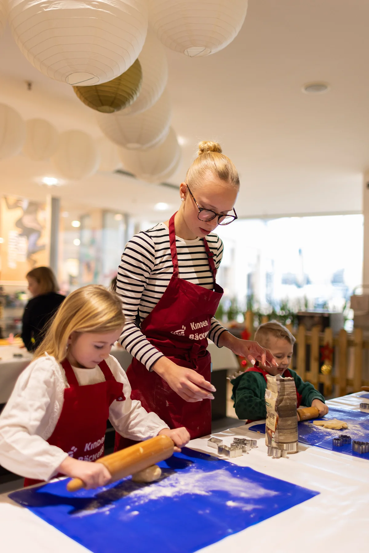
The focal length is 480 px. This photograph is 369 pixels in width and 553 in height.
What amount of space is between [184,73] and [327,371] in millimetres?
3367

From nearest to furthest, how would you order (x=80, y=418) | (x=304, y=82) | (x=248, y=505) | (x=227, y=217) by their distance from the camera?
(x=248, y=505) → (x=80, y=418) → (x=227, y=217) → (x=304, y=82)

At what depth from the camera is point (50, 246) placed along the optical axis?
8164mm

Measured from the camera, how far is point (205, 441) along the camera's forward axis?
1.41 m

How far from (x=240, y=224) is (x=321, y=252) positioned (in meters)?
1.75

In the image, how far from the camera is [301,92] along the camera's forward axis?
3.79 m

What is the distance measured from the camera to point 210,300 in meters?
1.49

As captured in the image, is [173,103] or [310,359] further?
[310,359]

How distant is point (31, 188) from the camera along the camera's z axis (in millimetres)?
7281

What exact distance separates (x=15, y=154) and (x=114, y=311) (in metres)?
2.79

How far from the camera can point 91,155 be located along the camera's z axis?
4.09 meters

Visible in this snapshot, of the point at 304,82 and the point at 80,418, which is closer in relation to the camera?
the point at 80,418

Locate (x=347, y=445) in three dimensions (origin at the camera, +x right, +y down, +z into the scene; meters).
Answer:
(0.48, 0.49, 1.40)

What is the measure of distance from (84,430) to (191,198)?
28.1 inches

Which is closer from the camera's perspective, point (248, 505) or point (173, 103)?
point (248, 505)

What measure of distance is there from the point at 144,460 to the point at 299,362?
16.0 feet

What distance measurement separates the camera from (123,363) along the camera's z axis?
3.26 metres

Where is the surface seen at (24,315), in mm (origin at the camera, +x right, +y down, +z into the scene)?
(-1220, 294, 3668)

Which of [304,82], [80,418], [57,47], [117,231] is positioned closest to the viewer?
[80,418]

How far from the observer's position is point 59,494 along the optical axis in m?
1.01

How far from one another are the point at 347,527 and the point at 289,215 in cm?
850

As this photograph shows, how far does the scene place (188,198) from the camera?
4.77 ft

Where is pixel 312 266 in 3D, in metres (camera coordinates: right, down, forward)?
(2.44, -0.19, 9.20)
